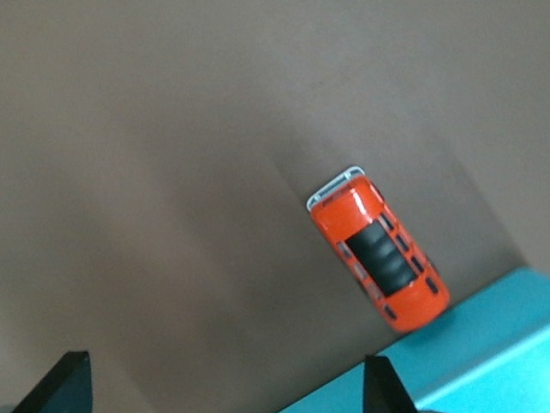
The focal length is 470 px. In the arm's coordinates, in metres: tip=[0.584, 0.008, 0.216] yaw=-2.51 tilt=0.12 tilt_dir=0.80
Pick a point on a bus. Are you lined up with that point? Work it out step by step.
Bus: at (378, 263)
Going straight down, the gripper lands at: (277, 236)
Gap right in the picture ≈ 0.072 m
Gap up in the picture ≈ -0.006 m
Picture right, in the arm's axes = (cos(yaw), sin(yaw)) = (cos(-2.51), sin(-2.51)) = (-0.807, -0.590)
Picture up, in the arm's axes = (-sin(yaw), cos(yaw)) = (0.590, -0.807)
Move = gap right * picture right + gap up * picture up = 0.072 * (-0.807, -0.590) + (-0.006) * (0.590, -0.807) = (-0.062, -0.038) m
Target = tip + move = (0.584, 0.008) + (-0.062, -0.038) = (0.522, -0.030) m
Length of the move = sqrt((-0.062)^2 + (-0.038)^2) = 0.073 m
Lined up (within 0.02 m)? 0.073 >= 0.02, so no
